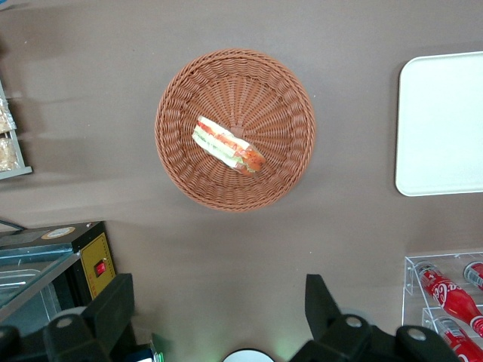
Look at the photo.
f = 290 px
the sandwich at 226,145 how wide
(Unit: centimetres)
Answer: about 4.5 centimetres
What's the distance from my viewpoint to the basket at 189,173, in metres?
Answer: about 0.581 metres
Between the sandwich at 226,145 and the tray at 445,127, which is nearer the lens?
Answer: the sandwich
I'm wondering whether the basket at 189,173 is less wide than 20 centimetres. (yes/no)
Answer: no
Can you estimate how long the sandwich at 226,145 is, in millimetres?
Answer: about 141 millimetres
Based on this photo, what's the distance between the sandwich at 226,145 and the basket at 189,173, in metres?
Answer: about 0.134 metres
